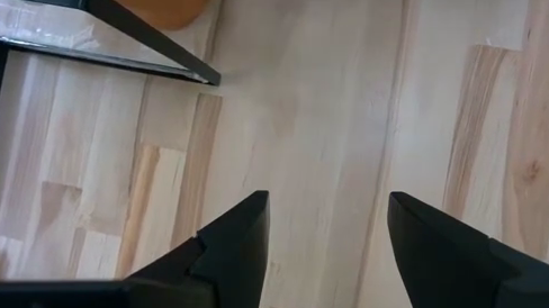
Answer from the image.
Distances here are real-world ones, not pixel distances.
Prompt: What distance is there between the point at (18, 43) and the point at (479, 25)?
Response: Straight line: 38.1 cm.

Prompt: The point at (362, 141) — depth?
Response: Roughly 30.3 cm from the viewpoint.

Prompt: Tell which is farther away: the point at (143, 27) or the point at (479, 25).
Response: Looks like the point at (479, 25).

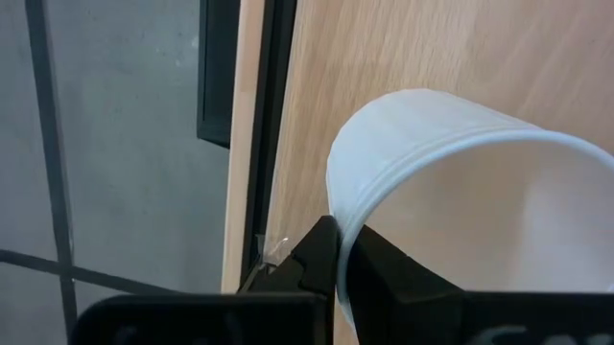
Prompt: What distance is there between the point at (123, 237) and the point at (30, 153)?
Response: Straight line: 52.0 cm.

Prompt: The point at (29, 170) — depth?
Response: Roughly 132.2 cm from the viewpoint.

